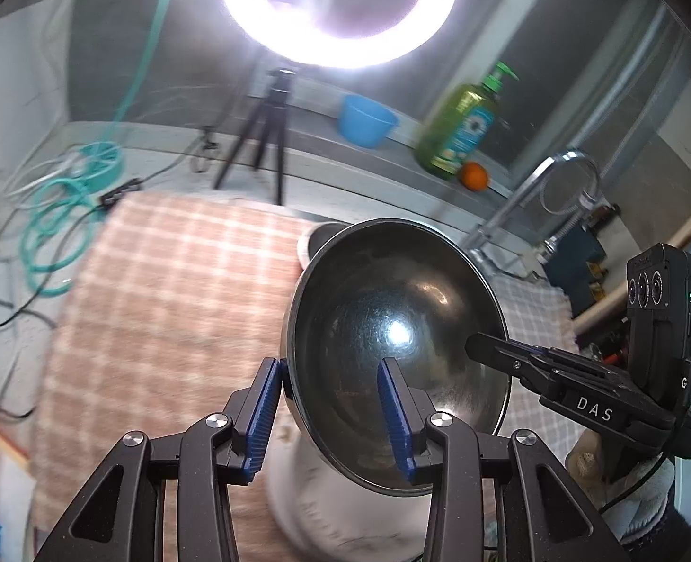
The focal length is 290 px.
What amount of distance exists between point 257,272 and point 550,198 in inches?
31.08

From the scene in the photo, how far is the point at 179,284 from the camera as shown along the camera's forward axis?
26.5 cm

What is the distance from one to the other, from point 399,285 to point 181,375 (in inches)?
7.93

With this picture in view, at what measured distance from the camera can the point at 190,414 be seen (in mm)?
204

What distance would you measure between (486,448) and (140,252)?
340 millimetres

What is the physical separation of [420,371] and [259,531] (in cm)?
19.2

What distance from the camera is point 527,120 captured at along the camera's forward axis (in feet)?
1.91

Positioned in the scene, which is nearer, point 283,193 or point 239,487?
point 239,487

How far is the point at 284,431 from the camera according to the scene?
0.21 meters

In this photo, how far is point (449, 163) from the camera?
525mm

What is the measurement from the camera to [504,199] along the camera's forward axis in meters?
0.71

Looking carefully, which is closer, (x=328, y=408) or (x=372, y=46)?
(x=328, y=408)

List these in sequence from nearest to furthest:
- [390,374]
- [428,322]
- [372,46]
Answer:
[390,374] → [428,322] → [372,46]

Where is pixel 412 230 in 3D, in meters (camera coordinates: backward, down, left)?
(-0.164, -0.030, -0.039)

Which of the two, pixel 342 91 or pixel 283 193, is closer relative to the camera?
pixel 283 193

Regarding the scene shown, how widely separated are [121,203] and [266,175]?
0.26m

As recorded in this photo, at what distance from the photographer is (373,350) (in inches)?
6.31

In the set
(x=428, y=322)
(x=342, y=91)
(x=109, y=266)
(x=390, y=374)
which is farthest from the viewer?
(x=342, y=91)

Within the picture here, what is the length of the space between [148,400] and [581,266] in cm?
88.3

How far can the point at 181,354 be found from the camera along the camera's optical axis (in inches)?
9.05

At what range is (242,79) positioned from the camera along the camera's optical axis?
35.0 cm

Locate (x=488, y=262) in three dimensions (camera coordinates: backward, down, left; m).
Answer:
(-0.469, -0.033, -0.252)

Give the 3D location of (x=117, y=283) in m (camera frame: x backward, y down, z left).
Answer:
(-0.231, 0.001, 0.233)
